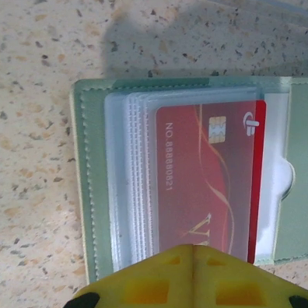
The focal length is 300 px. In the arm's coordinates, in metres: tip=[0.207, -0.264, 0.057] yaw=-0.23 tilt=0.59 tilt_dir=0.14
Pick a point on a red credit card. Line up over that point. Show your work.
Red credit card: at (204, 175)
Spot straight below the gripper: (148, 217)
Error right in the image ≈ 0.025 m
Error up in the image ≈ 0.014 m
Image right, in the arm's axes = (cos(yaw), sin(yaw)) = (cos(-0.23), sin(-0.23)) = (0.974, -0.228)
Image up, in the arm's axes = (-sin(yaw), cos(yaw)) = (0.228, 0.974)
Move = error right × image right + error up × image up = 0.025 × (0.974, -0.228) + 0.014 × (0.228, 0.974) = (0.028, 0.008) m
Target = tip + move = (0.207, -0.264) + (0.028, 0.008) = (0.235, -0.256) m
Length of the move = √(0.028² + 0.008²) = 0.029 m
Lined up to begin with (within 0.02 m)? 0.029 ≥ 0.02, so no
